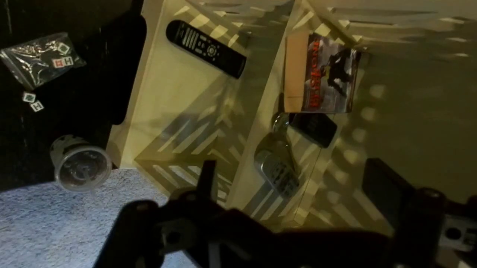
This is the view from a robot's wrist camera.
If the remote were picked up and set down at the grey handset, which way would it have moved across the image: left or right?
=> right
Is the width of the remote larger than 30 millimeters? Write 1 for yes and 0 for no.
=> 1
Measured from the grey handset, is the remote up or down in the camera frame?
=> up
